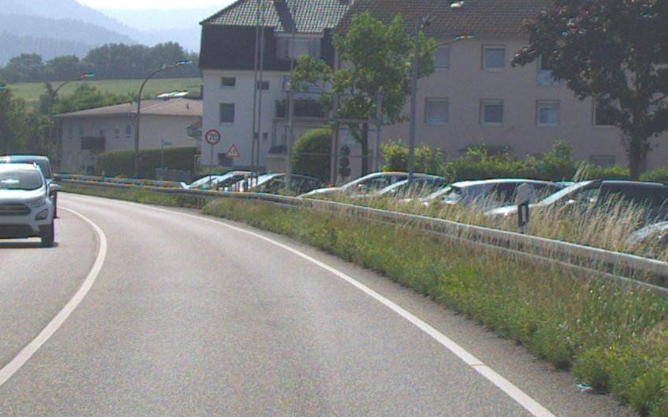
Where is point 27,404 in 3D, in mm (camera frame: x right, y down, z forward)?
(-2025, 1286, 17782)

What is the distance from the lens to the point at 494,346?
2359cm

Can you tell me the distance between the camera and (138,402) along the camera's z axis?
58.9 ft

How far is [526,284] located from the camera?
2645cm

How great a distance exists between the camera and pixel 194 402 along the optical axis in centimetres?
1799

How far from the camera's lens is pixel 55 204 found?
53.3m

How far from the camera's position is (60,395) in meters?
18.5

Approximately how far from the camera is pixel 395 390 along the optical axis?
1886cm

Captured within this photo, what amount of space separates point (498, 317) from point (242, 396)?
26.7 feet

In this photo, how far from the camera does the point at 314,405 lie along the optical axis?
17766 mm

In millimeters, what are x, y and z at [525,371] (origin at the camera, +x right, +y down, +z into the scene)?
(1473, 1245, 20726)

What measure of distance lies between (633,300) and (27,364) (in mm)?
4750

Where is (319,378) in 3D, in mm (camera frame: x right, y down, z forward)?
(-103, 1262, 20149)

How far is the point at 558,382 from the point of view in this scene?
19.6m
